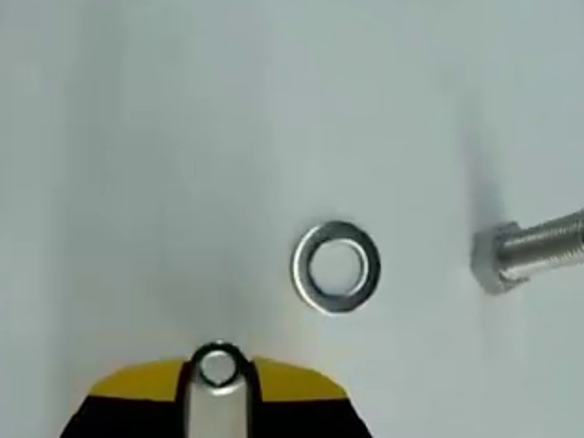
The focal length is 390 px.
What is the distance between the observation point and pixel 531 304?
0.165m

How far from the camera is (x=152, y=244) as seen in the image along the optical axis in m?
0.137

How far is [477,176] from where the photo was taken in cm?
17.2

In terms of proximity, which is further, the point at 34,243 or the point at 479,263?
the point at 479,263

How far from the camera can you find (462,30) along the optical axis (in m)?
0.193

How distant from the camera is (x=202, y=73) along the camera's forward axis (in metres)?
0.155

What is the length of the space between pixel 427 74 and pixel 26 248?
0.197 metres

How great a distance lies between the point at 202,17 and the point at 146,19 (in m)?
0.026

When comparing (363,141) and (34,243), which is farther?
(363,141)

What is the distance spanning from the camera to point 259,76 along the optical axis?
0.160 meters

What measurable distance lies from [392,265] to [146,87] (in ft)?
0.407

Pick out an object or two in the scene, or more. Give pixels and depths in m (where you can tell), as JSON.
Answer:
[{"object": "small washer", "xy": [220, 370], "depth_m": 0.129}, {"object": "bolt", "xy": [546, 244]}]

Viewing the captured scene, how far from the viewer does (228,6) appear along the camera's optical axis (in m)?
0.166

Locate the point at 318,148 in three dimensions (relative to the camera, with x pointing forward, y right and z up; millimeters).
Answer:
(158, 11, 28)

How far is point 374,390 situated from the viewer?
0.142 m

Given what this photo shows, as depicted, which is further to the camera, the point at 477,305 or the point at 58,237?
the point at 477,305

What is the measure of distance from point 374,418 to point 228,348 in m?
0.066

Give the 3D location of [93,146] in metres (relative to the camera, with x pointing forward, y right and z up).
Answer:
(0.139, -0.078, 0.029)
